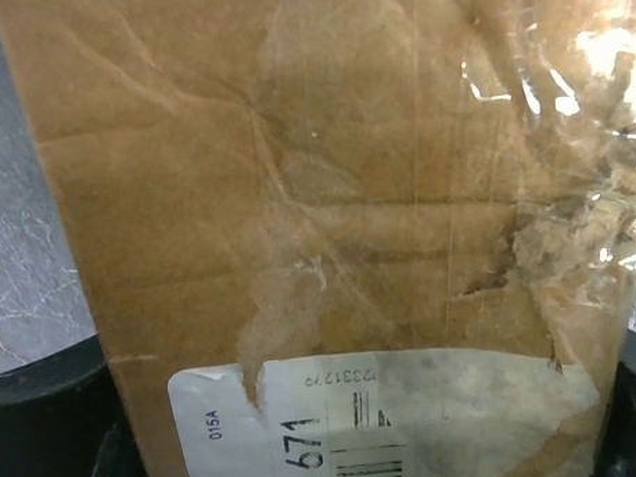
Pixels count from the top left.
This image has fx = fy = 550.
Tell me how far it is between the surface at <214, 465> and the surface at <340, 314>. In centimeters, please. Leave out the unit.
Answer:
3.2
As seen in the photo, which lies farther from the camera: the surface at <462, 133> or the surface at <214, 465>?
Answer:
surface at <214, 465>
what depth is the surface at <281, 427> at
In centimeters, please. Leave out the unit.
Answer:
7.9
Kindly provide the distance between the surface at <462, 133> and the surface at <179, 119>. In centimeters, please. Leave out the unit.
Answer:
3.3
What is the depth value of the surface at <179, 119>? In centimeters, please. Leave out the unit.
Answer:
6.4
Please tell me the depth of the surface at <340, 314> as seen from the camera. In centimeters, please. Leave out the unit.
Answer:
7.2
